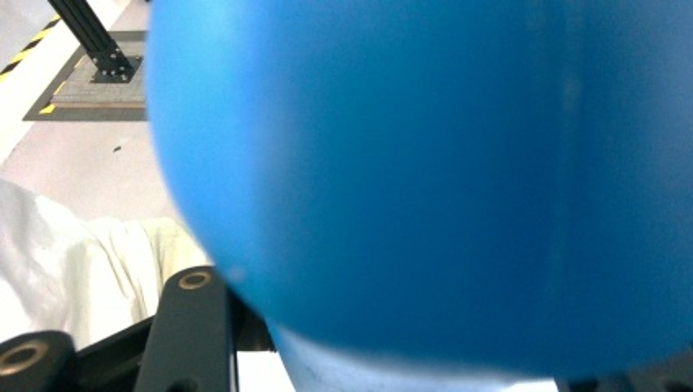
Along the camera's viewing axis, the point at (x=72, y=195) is 1231 millimeters out.
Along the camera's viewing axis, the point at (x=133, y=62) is 1628 millimeters out.
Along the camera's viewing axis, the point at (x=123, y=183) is 1252 millimeters out.
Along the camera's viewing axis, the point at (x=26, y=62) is 1687 millimeters out.
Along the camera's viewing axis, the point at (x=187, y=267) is 425 millimeters out.
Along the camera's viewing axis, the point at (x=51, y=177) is 1281 millimeters out.
